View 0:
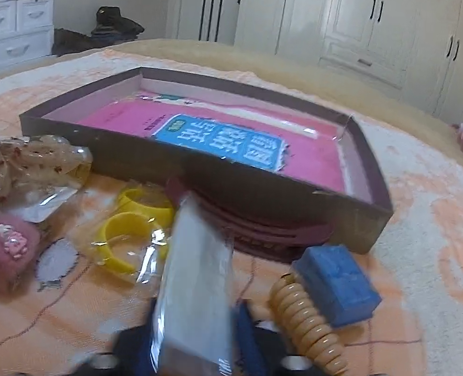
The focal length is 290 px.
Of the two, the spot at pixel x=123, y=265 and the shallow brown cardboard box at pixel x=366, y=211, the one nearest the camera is the spot at pixel x=123, y=265.
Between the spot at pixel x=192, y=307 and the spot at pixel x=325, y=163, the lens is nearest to the spot at pixel x=192, y=307.
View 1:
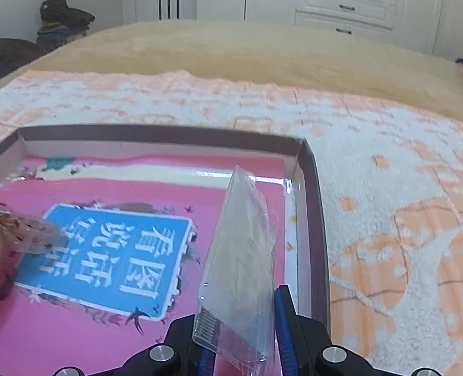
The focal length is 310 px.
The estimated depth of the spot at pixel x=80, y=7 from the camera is 2184 mm.
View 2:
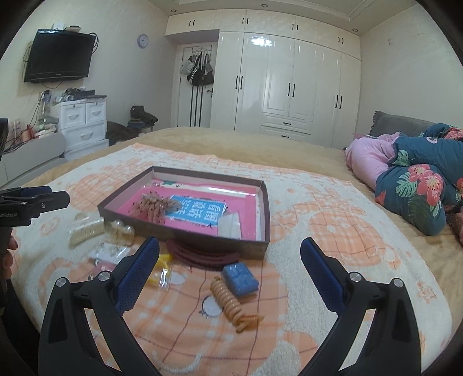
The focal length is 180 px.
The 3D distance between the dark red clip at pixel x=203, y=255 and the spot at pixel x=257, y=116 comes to 2628 mm.
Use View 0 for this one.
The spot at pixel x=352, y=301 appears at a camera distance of 115 mm.
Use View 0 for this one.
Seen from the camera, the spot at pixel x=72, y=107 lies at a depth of 266 mm.
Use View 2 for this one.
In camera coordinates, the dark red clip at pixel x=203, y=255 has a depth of 243 mm.
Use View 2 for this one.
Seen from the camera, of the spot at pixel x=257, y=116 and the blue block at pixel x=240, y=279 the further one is the spot at pixel x=257, y=116.
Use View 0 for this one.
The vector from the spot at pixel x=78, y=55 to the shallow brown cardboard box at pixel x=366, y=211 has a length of 856 mm.
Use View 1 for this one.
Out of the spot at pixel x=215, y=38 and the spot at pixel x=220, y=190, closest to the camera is the spot at pixel x=220, y=190.
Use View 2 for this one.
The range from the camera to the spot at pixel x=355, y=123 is 2205 mm.
